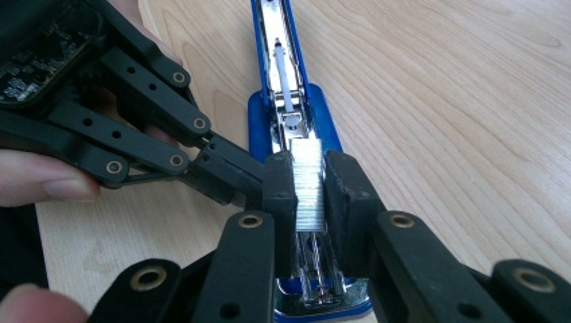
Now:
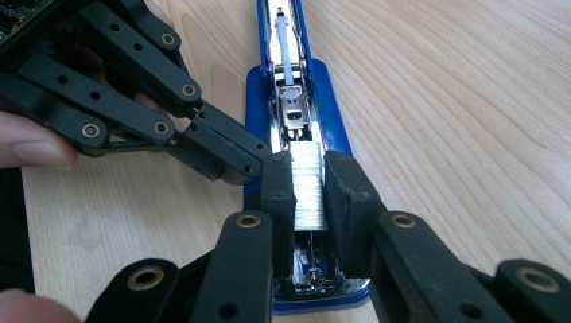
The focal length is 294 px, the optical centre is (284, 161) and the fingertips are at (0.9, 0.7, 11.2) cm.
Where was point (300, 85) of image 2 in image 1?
[300, 111]
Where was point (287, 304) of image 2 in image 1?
[297, 319]
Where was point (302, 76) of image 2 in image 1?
[301, 102]
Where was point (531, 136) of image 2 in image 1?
[513, 150]
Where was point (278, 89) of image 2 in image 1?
[279, 116]
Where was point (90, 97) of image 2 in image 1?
[112, 136]
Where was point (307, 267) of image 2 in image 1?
[315, 283]
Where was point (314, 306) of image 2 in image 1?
[322, 318]
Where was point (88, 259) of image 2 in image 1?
[104, 283]
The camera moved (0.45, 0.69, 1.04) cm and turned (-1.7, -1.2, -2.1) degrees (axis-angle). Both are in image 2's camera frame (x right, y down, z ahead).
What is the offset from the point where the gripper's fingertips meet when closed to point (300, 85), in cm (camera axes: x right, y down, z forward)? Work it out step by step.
In image 1: (300, 111)
Lens distortion: small
Without the rotation = (300, 111) rotated by (1.7, 1.2, 2.1) degrees = (308, 103)
Shift in y = 103 - 85 = 18 px
Pixels from centre = 103 - 161 = -58 px
Depth = (focal length * move down - pixels from centre * move ahead) / shift = (294 * 0.69 - (-58) * 1.04) / 18 = (202.86 - (-60.32)) / 18 = 263.18 / 18 = 14.6 cm
Right of the camera = (x - centre x) * depth / focal length = (300 - 284) * 14.6 / 294 = 0.8 cm
Down from the camera = (y - centre y) * depth / focal length = (85 - 161) * 14.6 / 294 = -3.8 cm
From the fingertips = (right, down, depth) - fingertips = (0.8, -3.8, 14.6) - (0.9, 0.7, 11.2) = (-0.1, -4.5, 3.4) cm
Between the fingers? no
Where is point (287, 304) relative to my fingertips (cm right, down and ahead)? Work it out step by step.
In image 1: (297, 319)
Lens distortion: small
Without the rotation = (297, 319) rotated by (1.7, 1.2, 2.1) degrees = (297, 309)
Shift in x = 297 - 287 = 10 px
Pixels from centre = 297 - 284 = 13 px
Depth = (focal length * move right - pixels from centre * move ahead) / shift = (294 * 0.45 - 13 * 1.04) / 10 = (132.3 - 13.52) / 10 = 118.78 / 10 = 11.9 cm
Right of the camera = (x - centre x) * depth / focal length = (287 - 284) * 11.9 / 294 = 0.1 cm
Down from the camera = (y - centre y) * depth / focal length = (304 - 161) * 11.9 / 294 = 5.8 cm
From the fingertips = (right, down, depth) - fingertips = (0.1, 5.8, 11.9) - (0.9, 0.7, 11.2) = (-0.8, 5.1, 0.7) cm
Between the fingers? no
